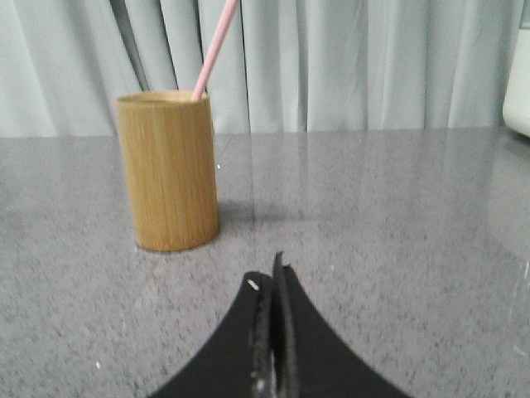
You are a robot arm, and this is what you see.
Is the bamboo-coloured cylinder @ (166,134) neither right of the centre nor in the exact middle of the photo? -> yes
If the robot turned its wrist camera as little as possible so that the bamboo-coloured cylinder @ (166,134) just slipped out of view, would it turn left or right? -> right
